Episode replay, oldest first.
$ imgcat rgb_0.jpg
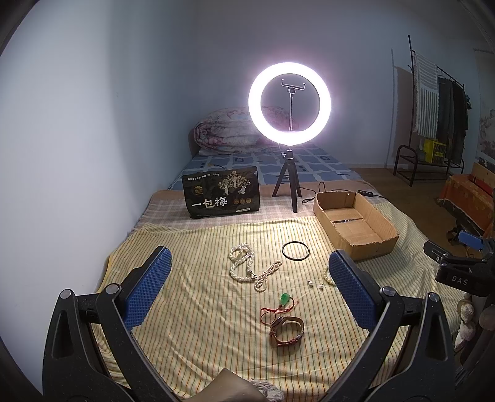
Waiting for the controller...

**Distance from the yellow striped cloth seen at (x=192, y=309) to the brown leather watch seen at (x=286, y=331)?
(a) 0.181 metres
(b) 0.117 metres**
(a)

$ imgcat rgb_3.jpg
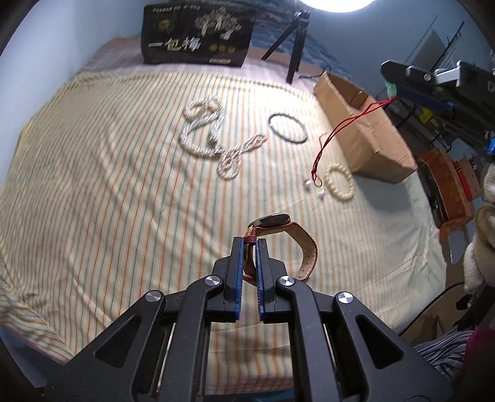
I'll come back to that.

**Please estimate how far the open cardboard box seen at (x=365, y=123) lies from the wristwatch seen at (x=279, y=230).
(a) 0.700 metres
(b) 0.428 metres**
(b)

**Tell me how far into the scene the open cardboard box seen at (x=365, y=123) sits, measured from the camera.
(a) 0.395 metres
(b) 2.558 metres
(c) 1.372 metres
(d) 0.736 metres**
(a)

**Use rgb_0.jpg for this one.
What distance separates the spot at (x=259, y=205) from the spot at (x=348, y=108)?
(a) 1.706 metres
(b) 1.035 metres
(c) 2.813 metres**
(a)

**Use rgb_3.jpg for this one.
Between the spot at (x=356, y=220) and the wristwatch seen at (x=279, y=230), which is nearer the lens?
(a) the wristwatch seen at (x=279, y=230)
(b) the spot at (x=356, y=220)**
(a)

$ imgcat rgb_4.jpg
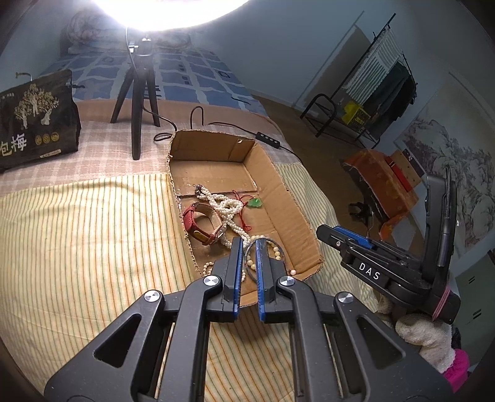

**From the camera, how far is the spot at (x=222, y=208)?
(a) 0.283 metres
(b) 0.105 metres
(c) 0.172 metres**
(a)

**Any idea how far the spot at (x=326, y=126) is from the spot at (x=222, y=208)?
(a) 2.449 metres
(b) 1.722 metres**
(b)

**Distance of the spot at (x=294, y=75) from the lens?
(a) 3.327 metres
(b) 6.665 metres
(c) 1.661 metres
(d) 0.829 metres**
(c)

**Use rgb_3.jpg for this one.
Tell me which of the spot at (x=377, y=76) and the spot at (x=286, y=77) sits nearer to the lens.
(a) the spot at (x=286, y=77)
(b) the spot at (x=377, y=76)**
(a)

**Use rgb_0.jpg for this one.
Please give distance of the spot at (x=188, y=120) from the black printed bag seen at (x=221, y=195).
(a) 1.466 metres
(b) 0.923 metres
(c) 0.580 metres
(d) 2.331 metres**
(b)

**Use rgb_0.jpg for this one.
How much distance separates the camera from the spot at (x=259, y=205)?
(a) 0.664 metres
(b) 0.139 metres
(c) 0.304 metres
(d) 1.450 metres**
(a)

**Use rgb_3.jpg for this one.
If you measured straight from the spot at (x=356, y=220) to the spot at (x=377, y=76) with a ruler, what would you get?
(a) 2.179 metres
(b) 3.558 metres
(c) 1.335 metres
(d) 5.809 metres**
(a)

